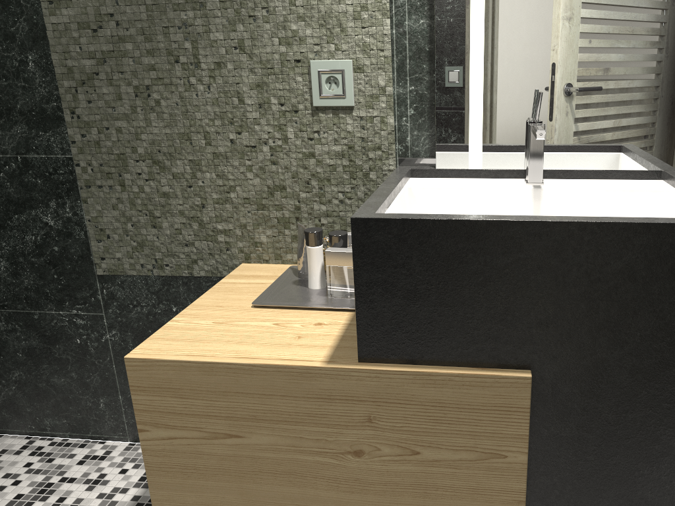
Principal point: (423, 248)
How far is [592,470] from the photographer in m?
1.26

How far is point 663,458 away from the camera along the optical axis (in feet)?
4.03

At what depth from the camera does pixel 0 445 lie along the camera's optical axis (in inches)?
84.9

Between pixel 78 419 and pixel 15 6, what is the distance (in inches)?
56.4

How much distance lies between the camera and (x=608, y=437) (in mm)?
1228

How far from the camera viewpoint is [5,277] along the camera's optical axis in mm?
2005

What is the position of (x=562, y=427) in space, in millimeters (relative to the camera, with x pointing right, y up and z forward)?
(296, -382, 1232)

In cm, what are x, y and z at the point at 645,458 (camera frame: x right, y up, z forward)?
(47, -45, 123)

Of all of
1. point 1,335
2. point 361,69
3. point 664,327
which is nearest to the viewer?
point 664,327

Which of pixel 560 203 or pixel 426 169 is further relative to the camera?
pixel 426 169

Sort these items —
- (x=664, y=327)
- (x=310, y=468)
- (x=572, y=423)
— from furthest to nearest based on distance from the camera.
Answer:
(x=310, y=468) > (x=572, y=423) > (x=664, y=327)

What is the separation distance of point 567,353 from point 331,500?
646 millimetres

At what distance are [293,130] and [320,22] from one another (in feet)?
1.05

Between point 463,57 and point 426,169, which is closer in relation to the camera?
point 463,57

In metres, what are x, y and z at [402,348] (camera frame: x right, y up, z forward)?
(-0.05, -0.21, 1.22)

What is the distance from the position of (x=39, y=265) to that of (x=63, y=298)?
135mm

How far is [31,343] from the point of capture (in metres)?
2.08

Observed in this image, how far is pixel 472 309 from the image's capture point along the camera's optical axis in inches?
46.2

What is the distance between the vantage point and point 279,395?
1261 mm

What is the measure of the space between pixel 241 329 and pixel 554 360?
75 centimetres

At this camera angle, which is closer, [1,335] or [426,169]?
[426,169]

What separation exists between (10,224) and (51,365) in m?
0.53

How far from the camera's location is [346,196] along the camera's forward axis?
177 centimetres
